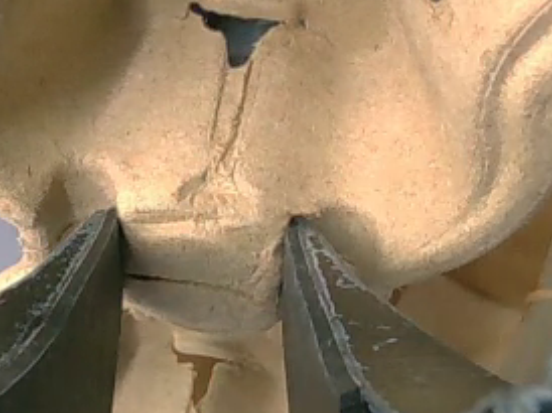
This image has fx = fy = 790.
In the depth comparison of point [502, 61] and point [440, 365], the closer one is point [440, 365].
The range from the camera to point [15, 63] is 126 millimeters.
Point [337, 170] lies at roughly 144 millimeters from the camera.
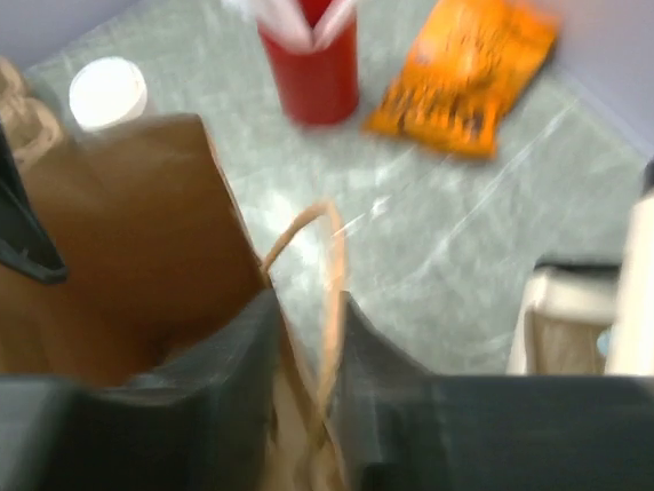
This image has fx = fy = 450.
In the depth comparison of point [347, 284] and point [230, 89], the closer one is point [347, 284].
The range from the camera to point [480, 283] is 512 millimeters.
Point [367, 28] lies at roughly 652 millimeters from the camera.
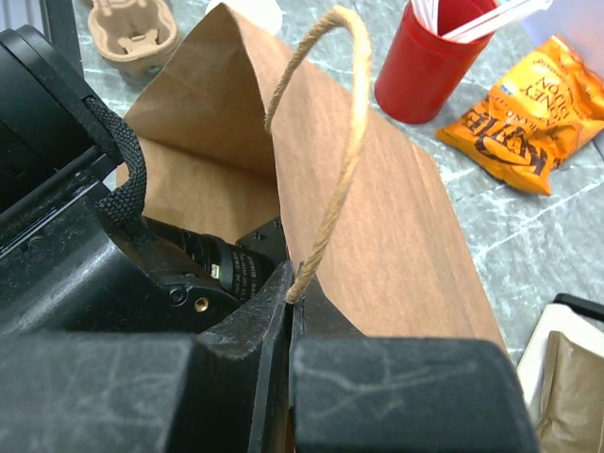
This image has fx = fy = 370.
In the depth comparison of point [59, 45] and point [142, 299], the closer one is point [142, 299].
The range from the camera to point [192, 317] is 96 millimeters.
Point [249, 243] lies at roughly 237 millimeters from the camera.
